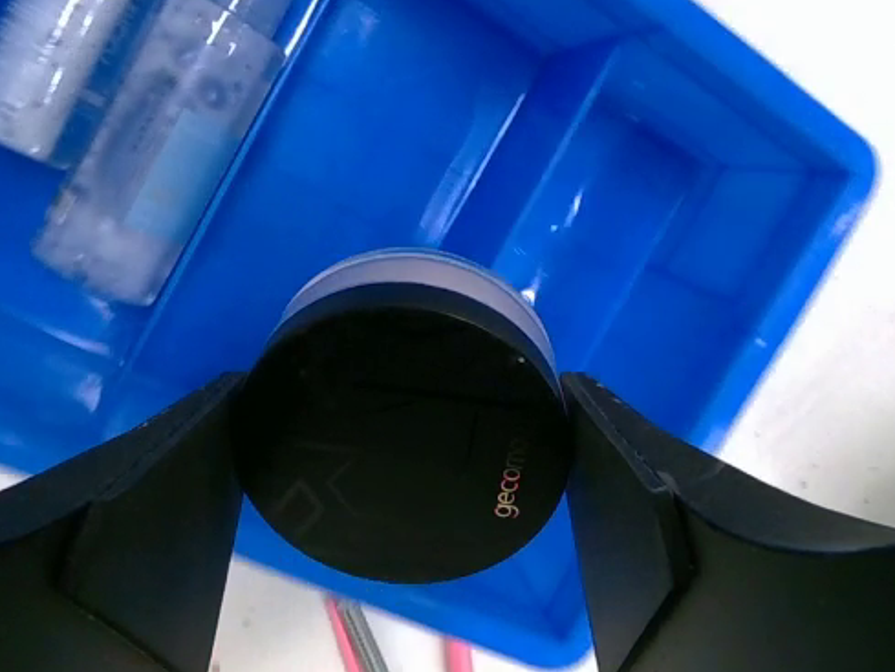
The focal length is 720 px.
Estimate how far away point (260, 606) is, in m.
0.30
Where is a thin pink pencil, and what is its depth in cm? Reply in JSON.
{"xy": [337, 619], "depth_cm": 30.5}
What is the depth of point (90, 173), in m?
0.21
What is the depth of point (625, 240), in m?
0.29
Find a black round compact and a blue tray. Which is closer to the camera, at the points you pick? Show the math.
Black round compact: at (401, 440), depth ≈ 12.5 cm
Blue tray: at (500, 96), depth ≈ 26.4 cm
Comparison: 12.5 < 26.4
Closer to the camera: black round compact
